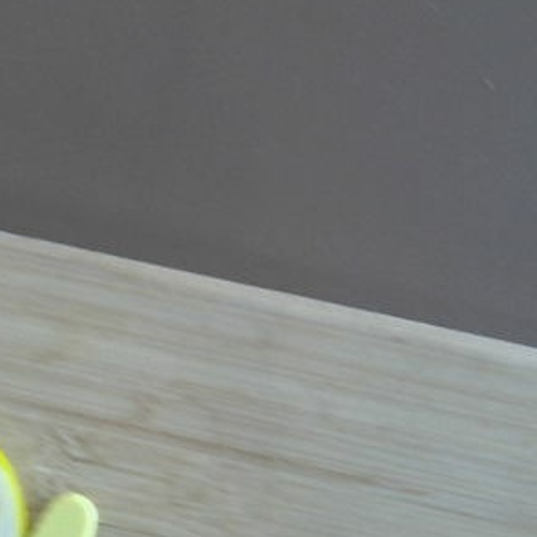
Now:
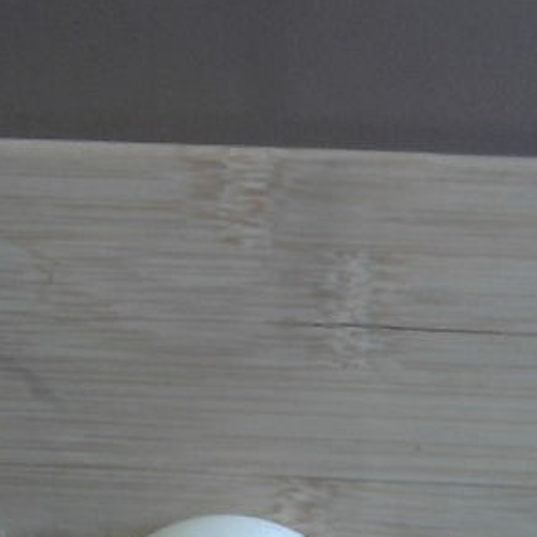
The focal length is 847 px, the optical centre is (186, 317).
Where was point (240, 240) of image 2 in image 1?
out of view
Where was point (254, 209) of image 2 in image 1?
out of view
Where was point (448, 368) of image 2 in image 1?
out of view
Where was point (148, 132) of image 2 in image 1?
out of view
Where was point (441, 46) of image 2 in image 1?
out of view
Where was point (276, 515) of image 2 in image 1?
out of view
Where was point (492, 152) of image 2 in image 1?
out of view
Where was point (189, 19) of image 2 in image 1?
out of view
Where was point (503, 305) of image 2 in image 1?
out of view
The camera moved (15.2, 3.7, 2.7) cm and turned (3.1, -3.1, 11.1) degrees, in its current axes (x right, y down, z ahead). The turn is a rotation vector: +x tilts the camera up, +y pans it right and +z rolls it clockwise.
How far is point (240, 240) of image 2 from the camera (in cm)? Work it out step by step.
In image 1: out of view, so can't triangulate
Depth ≈ 16.4 cm
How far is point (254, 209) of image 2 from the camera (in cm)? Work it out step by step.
In image 1: out of view, so can't triangulate
Depth ≈ 16.4 cm
